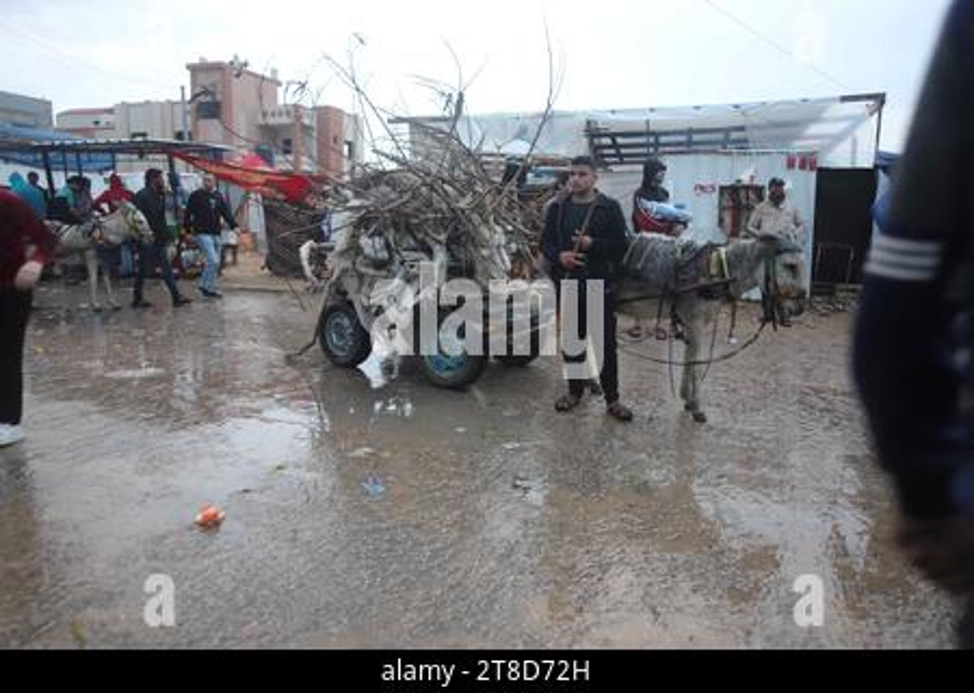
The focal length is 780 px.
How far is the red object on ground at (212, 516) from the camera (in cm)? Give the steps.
Opposite edges: (195, 517), (225, 517)
Actual size ~ 15.4 cm
Size in pixels = 225 - 195 = 30 px
Depth = focal length * actual size / size in pixels = 780 * 15.4 / 30 = 400.4 cm
